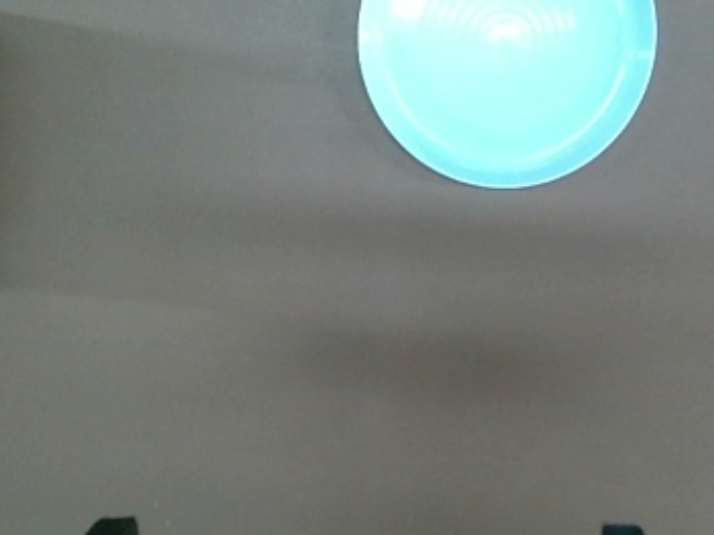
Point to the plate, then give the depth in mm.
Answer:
(508, 35), 489 mm

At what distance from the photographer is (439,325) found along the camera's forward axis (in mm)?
539

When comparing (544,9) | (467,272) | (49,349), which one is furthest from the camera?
(49,349)

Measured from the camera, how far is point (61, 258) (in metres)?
0.557

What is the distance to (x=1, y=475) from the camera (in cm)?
60.1

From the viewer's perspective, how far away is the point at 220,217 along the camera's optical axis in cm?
53.9

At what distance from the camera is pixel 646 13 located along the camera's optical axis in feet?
1.533

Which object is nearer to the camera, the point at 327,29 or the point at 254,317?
the point at 327,29

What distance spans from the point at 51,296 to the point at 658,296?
418 mm

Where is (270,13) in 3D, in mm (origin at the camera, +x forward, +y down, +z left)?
(505, -163, 54)

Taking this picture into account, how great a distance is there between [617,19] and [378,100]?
0.158 meters

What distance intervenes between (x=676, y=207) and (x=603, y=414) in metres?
0.153

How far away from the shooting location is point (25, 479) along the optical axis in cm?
60.0

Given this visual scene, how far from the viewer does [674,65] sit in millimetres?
485

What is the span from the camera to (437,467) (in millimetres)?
563

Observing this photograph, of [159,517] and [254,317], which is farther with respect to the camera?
[159,517]

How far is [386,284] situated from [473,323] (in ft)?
0.215

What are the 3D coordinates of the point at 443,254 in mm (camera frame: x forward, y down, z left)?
(528, -9, -59)
